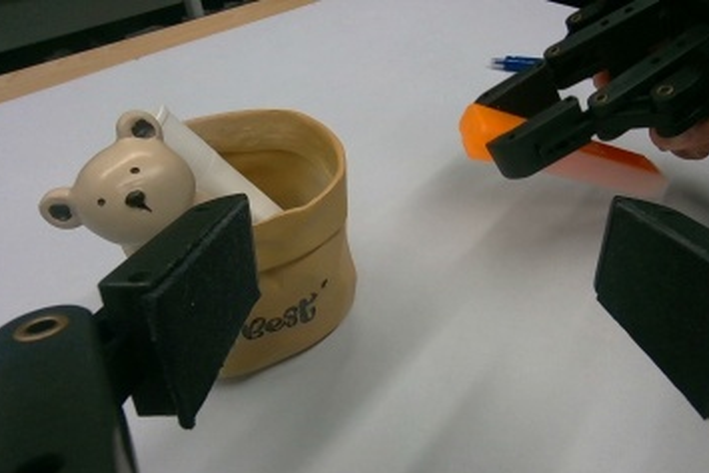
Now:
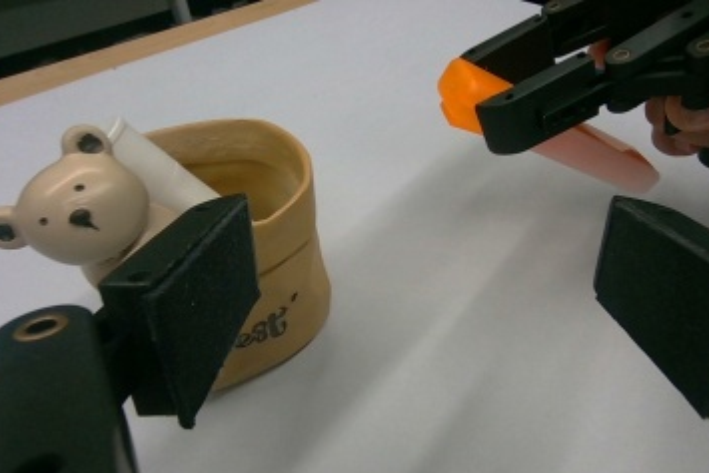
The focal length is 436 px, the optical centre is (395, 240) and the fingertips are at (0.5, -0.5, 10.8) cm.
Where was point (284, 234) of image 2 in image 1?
[320, 221]
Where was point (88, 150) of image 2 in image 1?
[141, 135]
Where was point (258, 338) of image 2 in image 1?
[288, 323]
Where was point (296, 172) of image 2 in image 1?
[328, 162]
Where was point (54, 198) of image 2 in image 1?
[110, 180]
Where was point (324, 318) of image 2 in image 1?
[349, 305]
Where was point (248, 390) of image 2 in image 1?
[273, 375]
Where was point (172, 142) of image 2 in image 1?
[208, 131]
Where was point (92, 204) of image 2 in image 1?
[146, 186]
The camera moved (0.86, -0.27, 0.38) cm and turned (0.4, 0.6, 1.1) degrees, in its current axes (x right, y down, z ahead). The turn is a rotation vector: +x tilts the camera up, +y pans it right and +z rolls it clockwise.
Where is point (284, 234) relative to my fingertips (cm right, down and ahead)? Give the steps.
Match in image 1: (320, 221)
Lens distortion: small
Without the rotation = (320, 221) rotated by (-0.4, -0.6, -1.1) degrees = (315, 226)
Parallax in x = 315 - 284 = 31 px
Pixels from centre = 315 - 395 = -80 px
Depth = (focal length * move right - pixels from centre * move ahead) / parallax = (436 * 0.86 - (-80) * 0.38) / 31 = (374.96 - (-30.4)) / 31 = 405.36 / 31 = 13.1 cm
Right of the camera = (x - centre x) * depth / focal length = (284 - 395) * 13.1 / 436 = -3.3 cm
Down from the camera = (y - centre y) * depth / focal length = (234 - 240) * 13.1 / 436 = -0.2 cm
From the fingertips = (right, down, depth) - fingertips = (-3.3, -0.2, 13.1) - (0.5, -0.5, 10.8) = (-3.8, 0.3, 2.3) cm
Between the fingers? no
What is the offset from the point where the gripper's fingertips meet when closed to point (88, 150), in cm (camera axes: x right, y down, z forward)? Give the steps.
Match in image 1: (141, 135)
Lens distortion: small
Without the rotation = (141, 135) rotated by (-0.4, -0.6, -1.1) degrees = (133, 143)
Parallax in x = 133 - 88 = 45 px
Pixels from centre = 133 - 395 = -262 px
Depth = (focal length * move right - pixels from centre * move ahead) / parallax = (436 * 0.86 - (-262) * 0.38) / 45 = (374.96 - (-99.56)) / 45 = 474.52 / 45 = 10.5 cm
Right of the camera = (x - centre x) * depth / focal length = (88 - 395) * 10.5 / 436 = -7.4 cm
Down from the camera = (y - centre y) * depth / focal length = (150 - 240) * 10.5 / 436 = -2.2 cm
From the fingertips = (right, down, depth) - fingertips = (-7.4, -2.2, 10.5) - (0.5, -0.5, 10.8) = (-7.9, -1.7, -0.3) cm
Between the fingers? no
